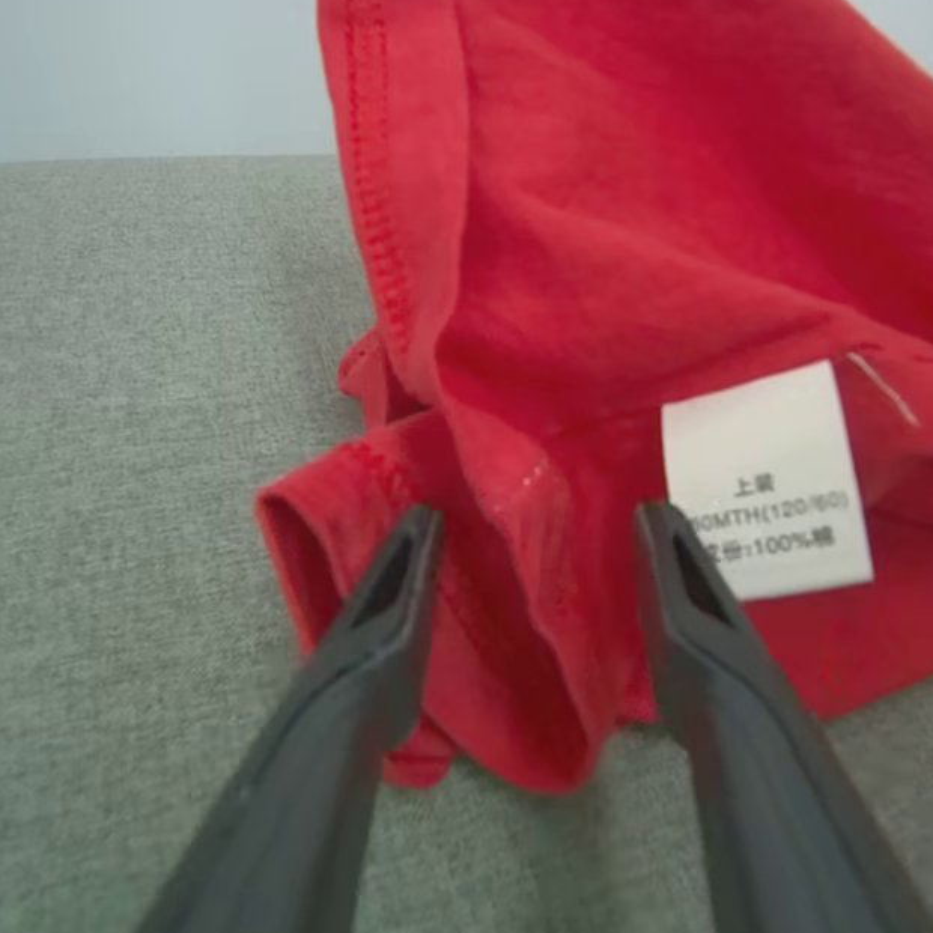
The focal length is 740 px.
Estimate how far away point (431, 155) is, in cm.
11.5
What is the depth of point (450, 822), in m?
0.109
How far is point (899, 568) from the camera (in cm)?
15.5
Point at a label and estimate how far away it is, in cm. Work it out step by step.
Pixel: (759, 464)
Edges: (742, 386), (785, 595)
Size in the image = sqrt((785 - 742)^2 + (595 - 386)^2) = 213 px
Actual size: about 3.1 cm
Distance from the camera = focal length * actual size / size in the image = 740 * 3.1 / 213 = 10.8 cm
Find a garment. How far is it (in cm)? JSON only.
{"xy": [685, 205], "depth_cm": 13.9}
